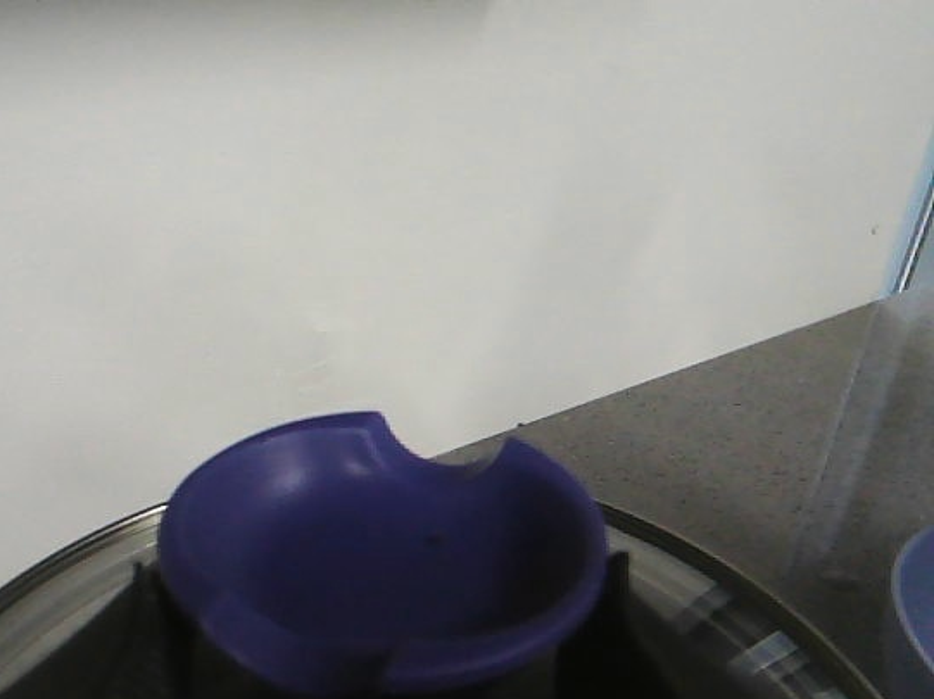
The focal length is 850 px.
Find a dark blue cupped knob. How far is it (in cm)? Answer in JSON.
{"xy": [382, 560], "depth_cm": 11.7}
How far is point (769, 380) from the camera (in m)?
0.586
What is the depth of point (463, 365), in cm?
48.6
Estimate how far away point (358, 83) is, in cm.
37.5
